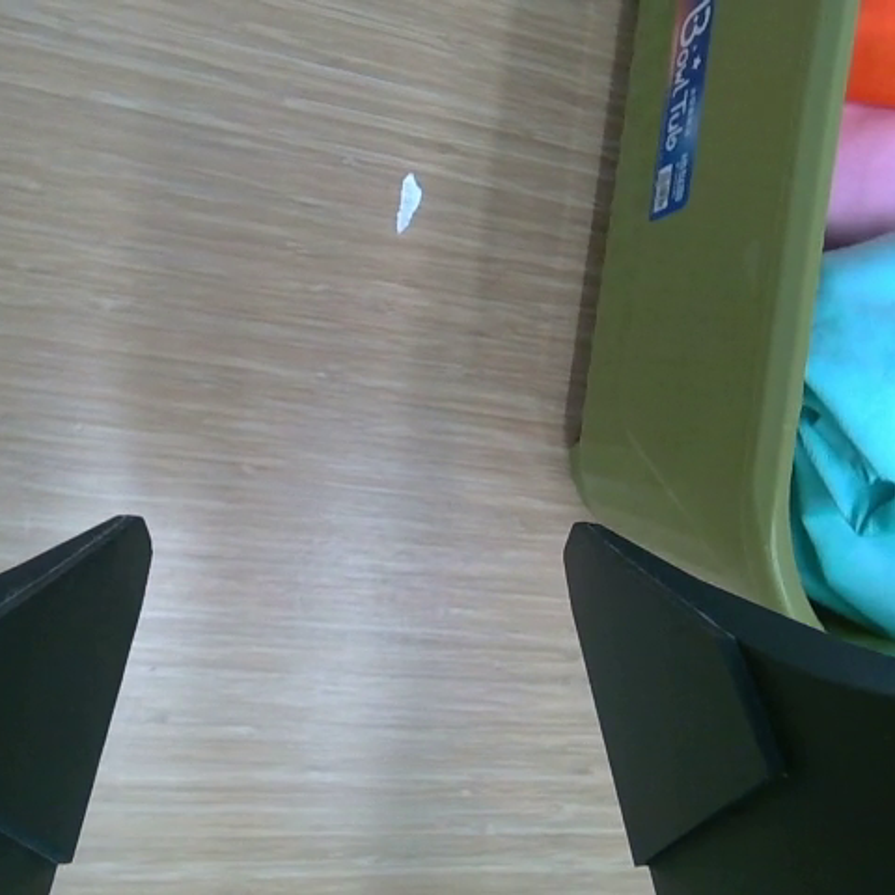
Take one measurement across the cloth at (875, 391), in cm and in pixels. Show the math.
Actual size ≈ 15.5 cm
Endpoints: (875, 241), (875, 629)
Size in the image = 629 − 241 = 388 px
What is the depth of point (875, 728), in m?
0.059
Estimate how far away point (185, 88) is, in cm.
33.1
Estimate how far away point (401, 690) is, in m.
0.376
